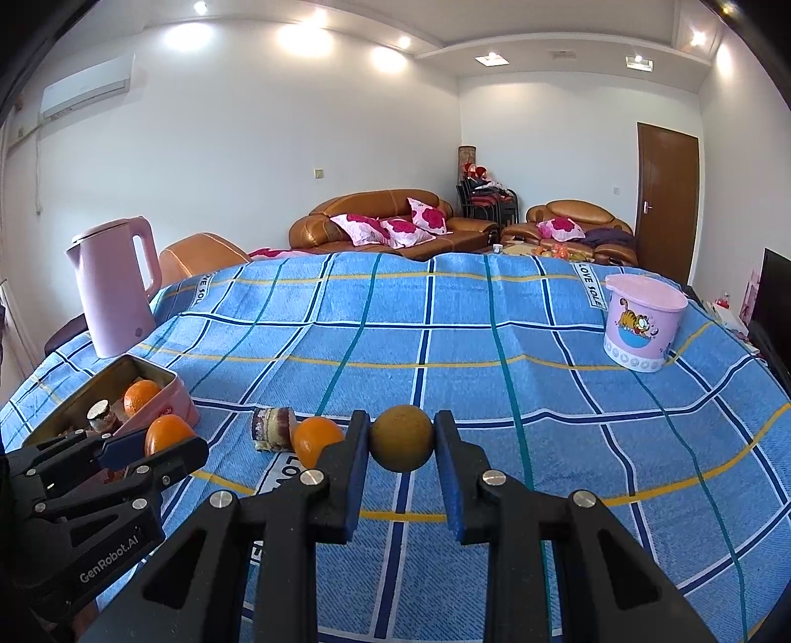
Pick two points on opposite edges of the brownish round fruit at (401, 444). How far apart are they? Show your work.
Real size ≈ 2.7 cm
Edges: (401, 404), (401, 473)
Size in pixels = 473 − 404 = 69 px
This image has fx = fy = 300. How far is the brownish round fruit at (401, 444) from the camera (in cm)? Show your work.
Distance = focal length × real size ÷ size in pixels = 300 × 2.7 ÷ 69 = 11.7 cm
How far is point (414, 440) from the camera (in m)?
0.11
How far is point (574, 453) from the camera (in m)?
0.18
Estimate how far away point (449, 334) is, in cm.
34.2
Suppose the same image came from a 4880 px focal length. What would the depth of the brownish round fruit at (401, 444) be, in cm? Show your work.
Distance = focal length × real size ÷ size in pixels = 4880 × 2.7 ÷ 69 = 191.0 cm
